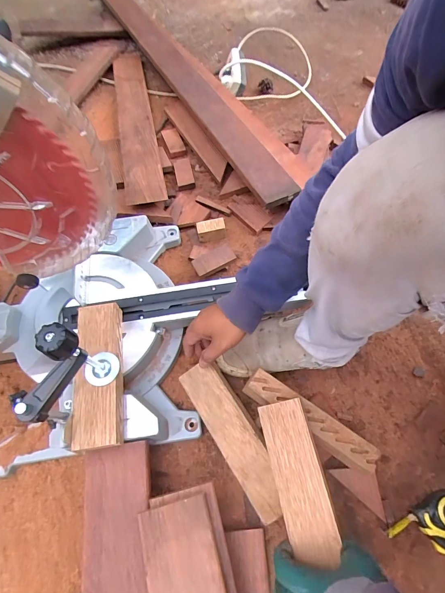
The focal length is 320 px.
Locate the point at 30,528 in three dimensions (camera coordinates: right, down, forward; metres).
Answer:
(-0.285, 0.344, 0.479)

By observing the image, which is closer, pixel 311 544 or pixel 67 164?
pixel 67 164

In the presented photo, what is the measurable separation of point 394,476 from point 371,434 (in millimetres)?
68

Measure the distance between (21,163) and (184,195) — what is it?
0.508 m

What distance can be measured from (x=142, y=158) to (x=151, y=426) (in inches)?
22.58

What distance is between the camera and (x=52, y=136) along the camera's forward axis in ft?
0.854

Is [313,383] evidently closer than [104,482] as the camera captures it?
No

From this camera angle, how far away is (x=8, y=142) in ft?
0.781

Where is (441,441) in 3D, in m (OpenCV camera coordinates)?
(0.366, 0.243, 0.540)

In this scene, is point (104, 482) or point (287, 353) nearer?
point (104, 482)

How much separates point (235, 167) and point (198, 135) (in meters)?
0.144

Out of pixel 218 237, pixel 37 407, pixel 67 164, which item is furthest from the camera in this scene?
pixel 218 237

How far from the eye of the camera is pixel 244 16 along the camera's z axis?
1199mm

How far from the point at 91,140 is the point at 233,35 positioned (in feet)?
3.754

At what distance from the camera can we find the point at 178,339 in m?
0.582

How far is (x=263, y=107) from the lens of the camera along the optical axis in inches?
36.37

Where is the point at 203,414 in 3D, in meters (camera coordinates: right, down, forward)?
(-0.030, 0.188, 0.513)

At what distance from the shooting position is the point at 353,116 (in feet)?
3.142

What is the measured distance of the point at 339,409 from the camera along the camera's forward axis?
572 mm

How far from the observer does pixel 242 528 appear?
0.485 metres

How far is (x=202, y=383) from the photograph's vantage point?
52.3cm

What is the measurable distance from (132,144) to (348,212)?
0.660 m

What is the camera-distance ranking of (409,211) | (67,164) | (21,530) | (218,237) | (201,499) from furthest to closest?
(218,237) > (21,530) > (201,499) > (67,164) > (409,211)
